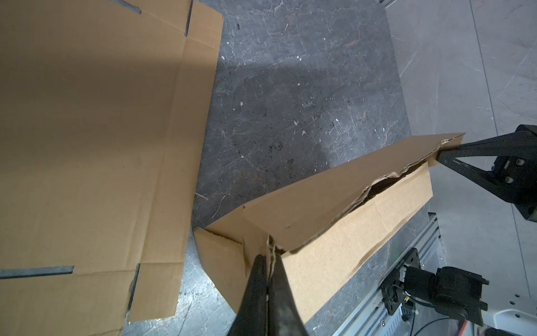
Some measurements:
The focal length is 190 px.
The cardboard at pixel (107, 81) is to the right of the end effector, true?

No

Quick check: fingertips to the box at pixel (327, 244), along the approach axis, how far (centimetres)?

3.2 cm

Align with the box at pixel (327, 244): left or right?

Right

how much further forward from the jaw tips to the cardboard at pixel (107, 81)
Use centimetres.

16.2 cm

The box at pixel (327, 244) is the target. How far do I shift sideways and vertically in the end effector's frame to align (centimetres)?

Right 4.3 cm / down 2.2 cm

